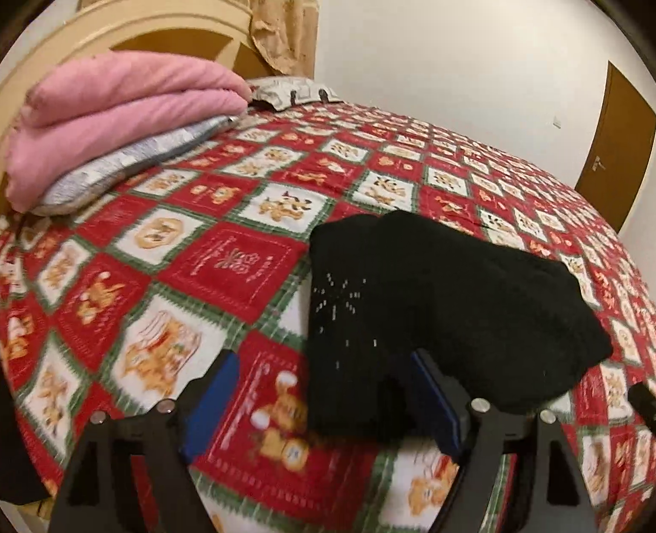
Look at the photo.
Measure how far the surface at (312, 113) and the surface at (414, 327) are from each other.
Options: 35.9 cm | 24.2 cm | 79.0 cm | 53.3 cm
79.0 cm
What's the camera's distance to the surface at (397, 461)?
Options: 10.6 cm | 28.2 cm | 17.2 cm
10.6 cm
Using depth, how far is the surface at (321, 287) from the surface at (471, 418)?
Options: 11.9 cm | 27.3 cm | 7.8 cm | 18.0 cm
11.9 cm
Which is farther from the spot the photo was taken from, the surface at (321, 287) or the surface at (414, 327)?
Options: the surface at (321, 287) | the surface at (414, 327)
the surface at (321, 287)
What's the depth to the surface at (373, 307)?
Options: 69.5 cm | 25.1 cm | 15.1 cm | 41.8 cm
15.1 cm
